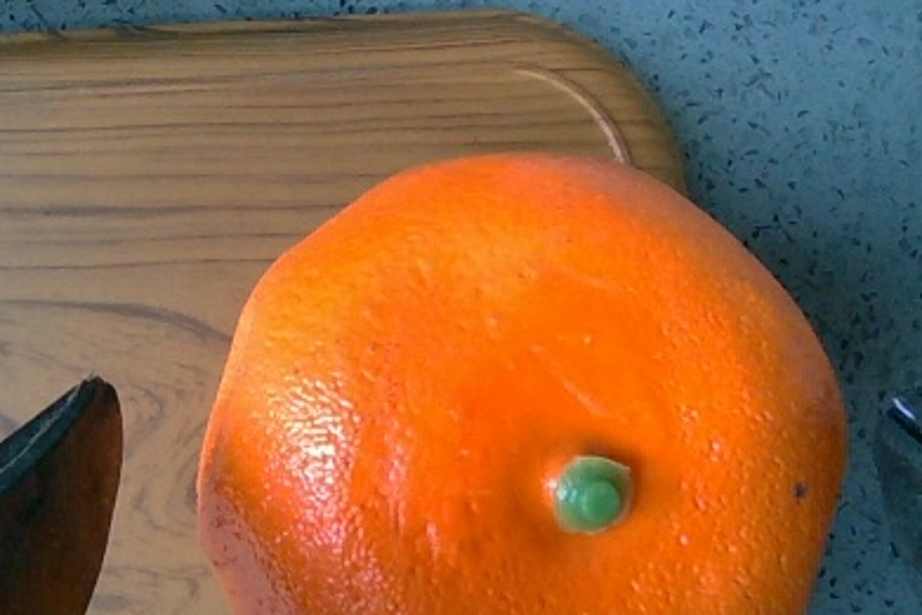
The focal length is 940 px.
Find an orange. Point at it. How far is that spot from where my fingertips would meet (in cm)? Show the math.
Where the fingertips would meet: pixel (488, 414), depth: about 10.2 cm
Orange: pixel (527, 444), depth: about 9.0 cm
Forward = object depth - fingertip depth = 9.0 - 10.2 = -1.2 cm
Right of the fingertips: about 0.3 cm
Down from the fingertips: about 0.0 cm
Distance = sqrt(forward^2 + right^2 + down^2) = sqrt((-1.2)^2 + 0.3^2 + 0.0^2) = 1.2 cm
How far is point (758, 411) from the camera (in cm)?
9.3
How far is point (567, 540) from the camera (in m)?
0.088
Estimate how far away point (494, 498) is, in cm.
8.8
